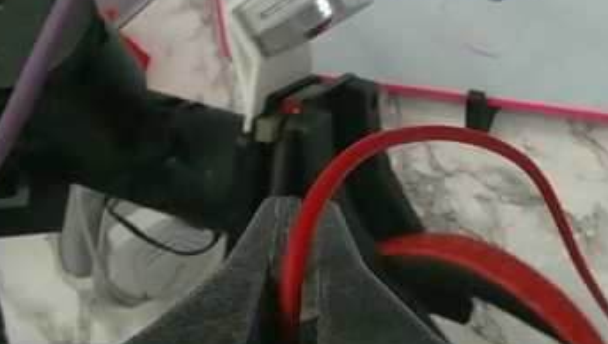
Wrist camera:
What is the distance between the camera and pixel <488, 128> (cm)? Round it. 58cm
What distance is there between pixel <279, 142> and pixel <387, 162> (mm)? 70mm
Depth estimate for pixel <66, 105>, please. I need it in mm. 308mm
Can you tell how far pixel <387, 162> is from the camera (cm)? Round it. 36cm
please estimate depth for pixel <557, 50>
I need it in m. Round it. 0.52m
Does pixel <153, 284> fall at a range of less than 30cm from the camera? No
